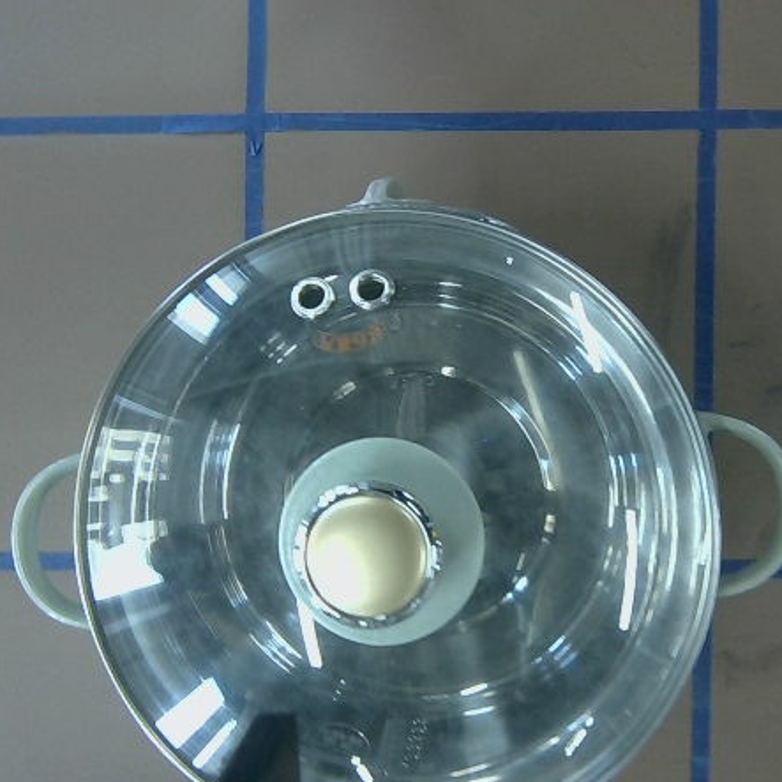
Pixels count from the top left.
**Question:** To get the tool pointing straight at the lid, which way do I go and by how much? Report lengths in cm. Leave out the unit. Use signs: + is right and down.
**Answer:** [-4, -3]

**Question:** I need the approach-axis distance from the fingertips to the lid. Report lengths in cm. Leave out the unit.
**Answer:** 9

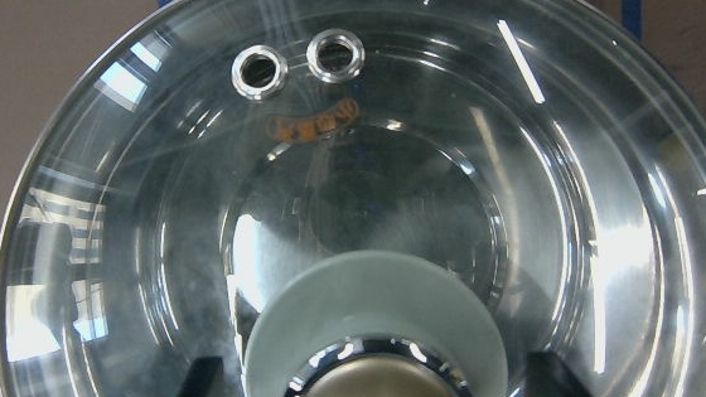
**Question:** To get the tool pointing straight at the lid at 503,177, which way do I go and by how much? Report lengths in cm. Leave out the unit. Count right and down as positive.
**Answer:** [7, -4]

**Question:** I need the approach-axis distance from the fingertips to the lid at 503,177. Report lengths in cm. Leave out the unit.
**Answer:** 10

